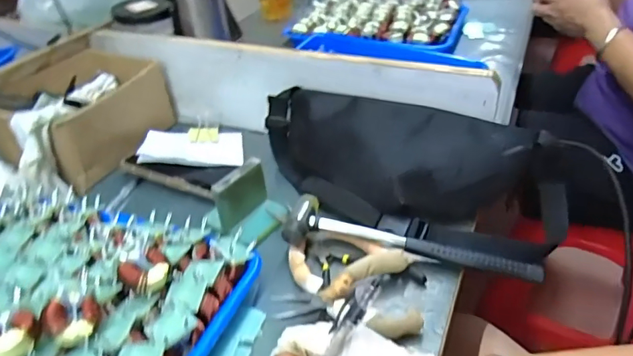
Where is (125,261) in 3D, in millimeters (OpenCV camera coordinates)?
(-158, 69, 394)

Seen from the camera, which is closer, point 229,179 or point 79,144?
point 229,179

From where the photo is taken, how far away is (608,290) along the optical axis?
3.860 feet

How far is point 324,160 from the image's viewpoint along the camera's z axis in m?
0.55

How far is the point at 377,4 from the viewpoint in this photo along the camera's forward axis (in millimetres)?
999

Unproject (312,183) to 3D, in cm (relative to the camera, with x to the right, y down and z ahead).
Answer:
(-0.4, 0.6, 55.1)

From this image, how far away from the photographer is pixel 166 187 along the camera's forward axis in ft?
1.94

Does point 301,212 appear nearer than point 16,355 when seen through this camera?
No

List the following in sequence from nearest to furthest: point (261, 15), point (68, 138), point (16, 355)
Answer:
1. point (16, 355)
2. point (68, 138)
3. point (261, 15)

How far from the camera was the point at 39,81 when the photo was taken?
0.67 meters

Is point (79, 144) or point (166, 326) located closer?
point (166, 326)

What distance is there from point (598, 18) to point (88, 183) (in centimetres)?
79.4

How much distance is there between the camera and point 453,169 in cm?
50.9

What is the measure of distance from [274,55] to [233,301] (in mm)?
323

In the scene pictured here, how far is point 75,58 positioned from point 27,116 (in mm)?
183

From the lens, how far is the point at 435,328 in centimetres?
41.2

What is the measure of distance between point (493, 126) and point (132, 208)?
0.44 meters

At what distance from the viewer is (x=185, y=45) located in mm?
662

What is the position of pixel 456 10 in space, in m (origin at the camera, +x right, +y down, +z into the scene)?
(0.274, -0.329, 0.936)

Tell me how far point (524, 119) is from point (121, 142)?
0.74 metres

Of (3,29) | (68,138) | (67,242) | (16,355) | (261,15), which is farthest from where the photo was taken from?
(261,15)

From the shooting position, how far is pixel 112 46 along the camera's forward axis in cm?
71.6

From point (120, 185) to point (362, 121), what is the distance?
31.3 cm
